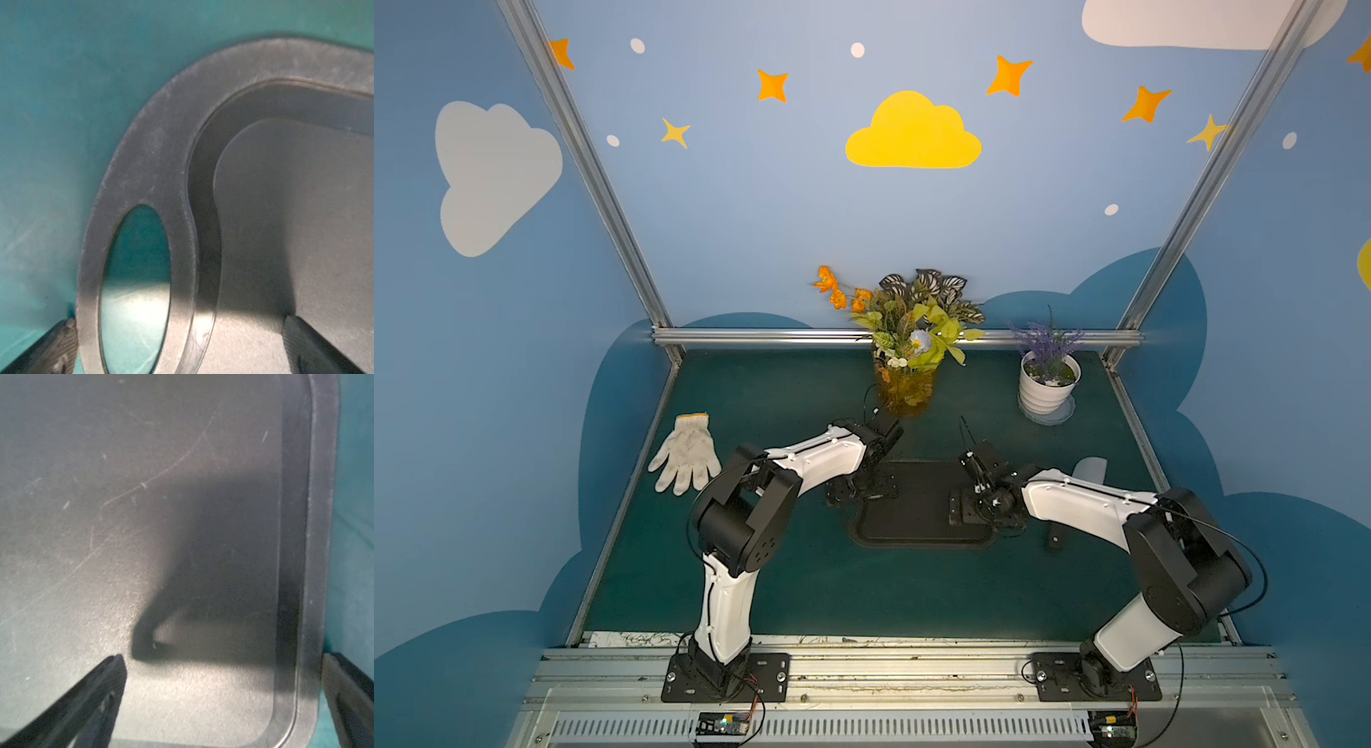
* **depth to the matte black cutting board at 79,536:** 9.6 cm
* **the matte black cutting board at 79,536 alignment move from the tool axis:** left by 6.3 cm and up by 5.2 cm
